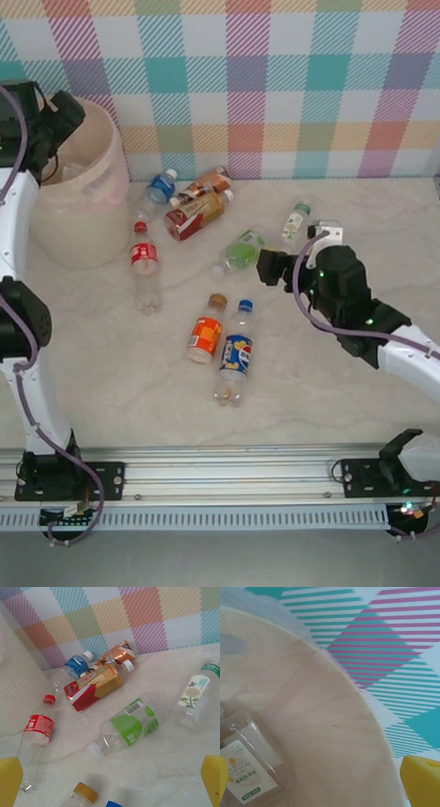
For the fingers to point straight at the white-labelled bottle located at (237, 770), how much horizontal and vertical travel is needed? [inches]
4.0 inches left and 4.7 inches down

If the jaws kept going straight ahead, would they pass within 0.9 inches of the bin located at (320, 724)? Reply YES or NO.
NO

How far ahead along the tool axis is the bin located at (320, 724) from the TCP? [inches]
about 4.8 inches

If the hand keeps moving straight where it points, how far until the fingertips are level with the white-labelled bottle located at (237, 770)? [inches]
about 4.1 inches

